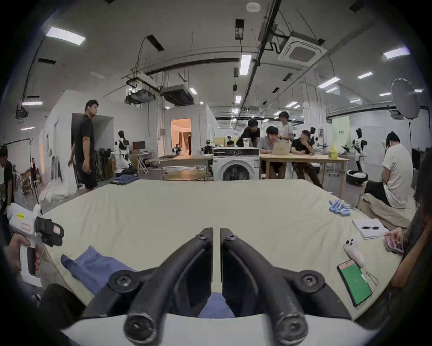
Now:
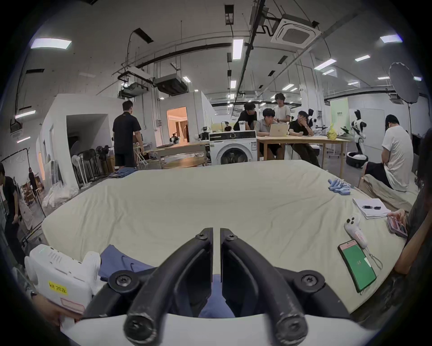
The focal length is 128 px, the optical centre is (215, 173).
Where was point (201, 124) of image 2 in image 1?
[204, 137]
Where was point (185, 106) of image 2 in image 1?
[190, 117]
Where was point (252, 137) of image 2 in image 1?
[255, 154]
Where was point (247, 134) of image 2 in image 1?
[251, 151]
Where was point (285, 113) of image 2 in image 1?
[288, 131]
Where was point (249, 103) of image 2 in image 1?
[252, 119]
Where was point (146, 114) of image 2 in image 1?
[151, 121]
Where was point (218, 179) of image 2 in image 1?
[221, 196]
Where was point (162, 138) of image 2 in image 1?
[164, 147]
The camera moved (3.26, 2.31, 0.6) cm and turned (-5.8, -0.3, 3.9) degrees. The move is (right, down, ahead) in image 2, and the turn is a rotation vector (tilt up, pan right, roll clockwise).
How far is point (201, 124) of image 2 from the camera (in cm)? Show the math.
Same point in image 1: (204, 137)
Lens distortion: small
Corrected for the turn = (204, 137) rotated by (5.8, 0.3, -3.9) degrees = (201, 123)
Shift in y = 123 − 124 = -1 px, too small to triangulate
Depth by eye ≈ 613.7 cm
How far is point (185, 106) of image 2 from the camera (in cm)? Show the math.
Same point in image 1: (190, 117)
Lens distortion: too large to triangulate
Depth by eye ≈ 582.0 cm
